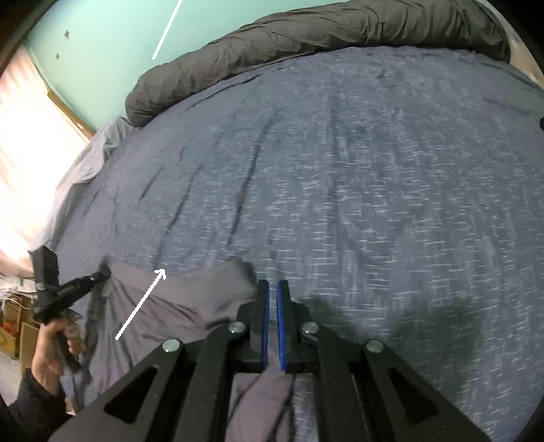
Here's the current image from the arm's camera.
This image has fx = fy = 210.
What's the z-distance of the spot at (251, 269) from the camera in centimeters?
~18.9cm

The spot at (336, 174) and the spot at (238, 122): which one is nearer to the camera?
The spot at (336, 174)

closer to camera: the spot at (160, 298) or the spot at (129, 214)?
The spot at (160, 298)

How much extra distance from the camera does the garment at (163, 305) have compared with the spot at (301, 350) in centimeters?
~14.0cm

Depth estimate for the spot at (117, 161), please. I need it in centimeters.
~74.2cm

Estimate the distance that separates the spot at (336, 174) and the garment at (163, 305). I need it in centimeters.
~24.3cm

